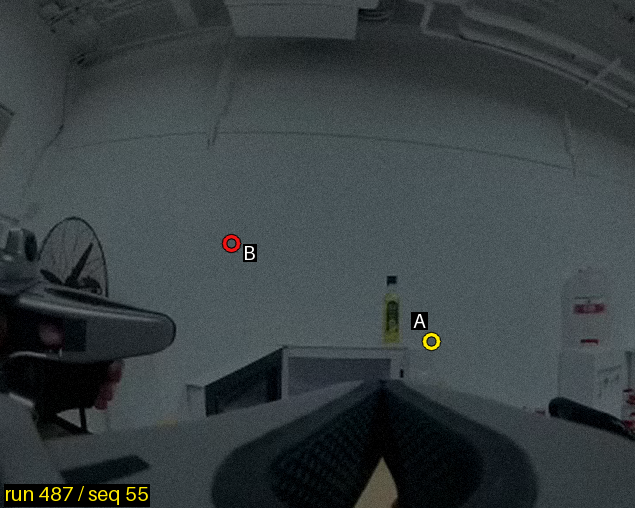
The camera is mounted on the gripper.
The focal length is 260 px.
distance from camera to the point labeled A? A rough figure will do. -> about 1.3 metres
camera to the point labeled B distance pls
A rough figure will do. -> about 1.5 metres
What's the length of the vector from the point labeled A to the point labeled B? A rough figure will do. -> about 1.2 metres
